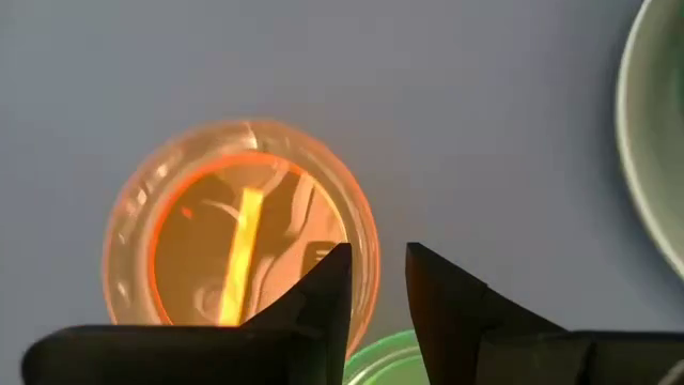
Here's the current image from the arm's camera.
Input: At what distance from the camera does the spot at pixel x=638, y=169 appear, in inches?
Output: Depth: 6.9 in.
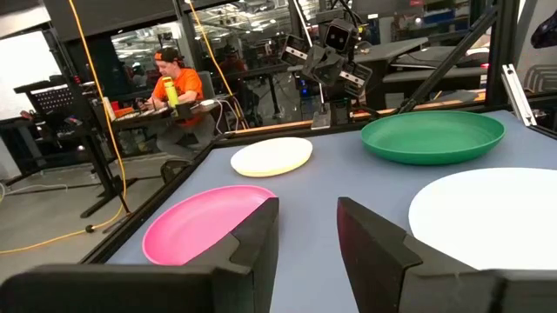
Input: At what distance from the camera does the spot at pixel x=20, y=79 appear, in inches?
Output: Depth: 115.9 in.
